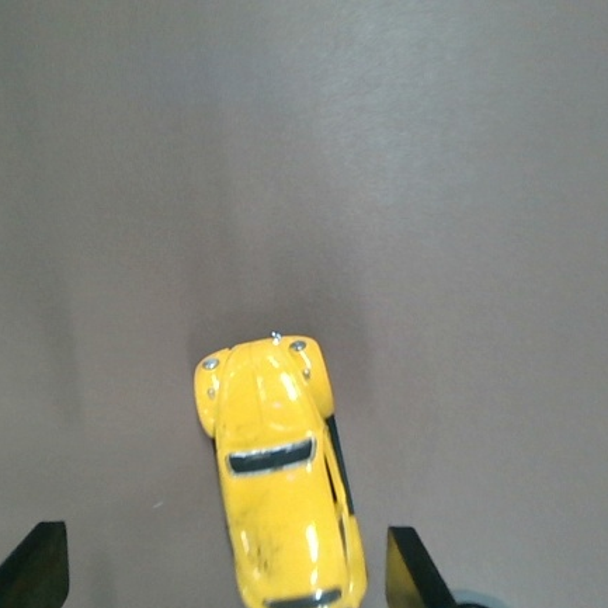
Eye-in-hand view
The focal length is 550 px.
> Are the gripper fingertips closer than 9 cm to the yellow beetle car at (261, 392)? Write 1 for yes and 0 for no.
1
